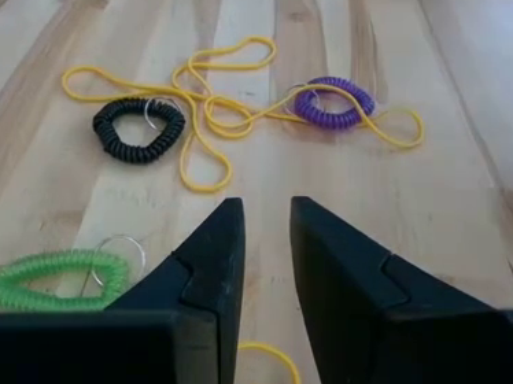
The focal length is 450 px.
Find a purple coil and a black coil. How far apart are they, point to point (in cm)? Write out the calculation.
Purple coil: pixel (328, 121), depth ≈ 28.3 cm
Black coil: pixel (140, 155), depth ≈ 24.7 cm
Offset in the image plane ≈ 11.3 cm
Depth offset = 28.3 − 24.7 = 3.6 cm
Straight-line distance = √(offset in the image plane² + depth offset²) = √(11.3² + 3.6²) = 11.9 cm
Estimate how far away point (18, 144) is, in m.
0.249
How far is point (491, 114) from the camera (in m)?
0.317
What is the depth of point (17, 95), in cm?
27.6
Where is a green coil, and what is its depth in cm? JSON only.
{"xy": [6, 292], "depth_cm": 18.9}
